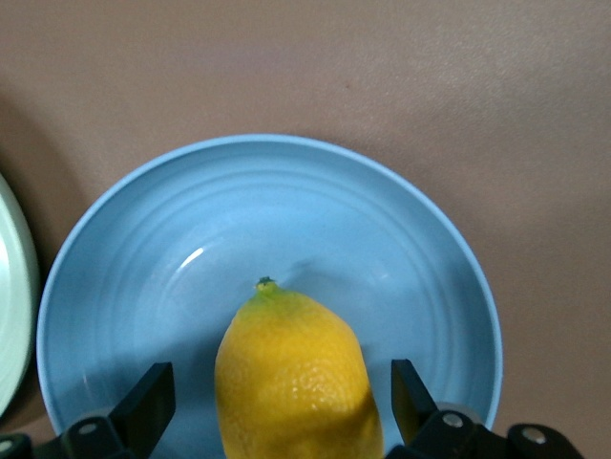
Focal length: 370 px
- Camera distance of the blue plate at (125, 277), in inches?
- 6.5in
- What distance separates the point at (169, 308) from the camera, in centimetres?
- 17.1cm
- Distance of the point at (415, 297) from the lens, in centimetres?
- 16.2cm
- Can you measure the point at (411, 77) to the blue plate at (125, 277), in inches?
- 6.1in
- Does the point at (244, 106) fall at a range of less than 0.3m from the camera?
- yes
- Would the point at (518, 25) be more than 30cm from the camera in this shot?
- no
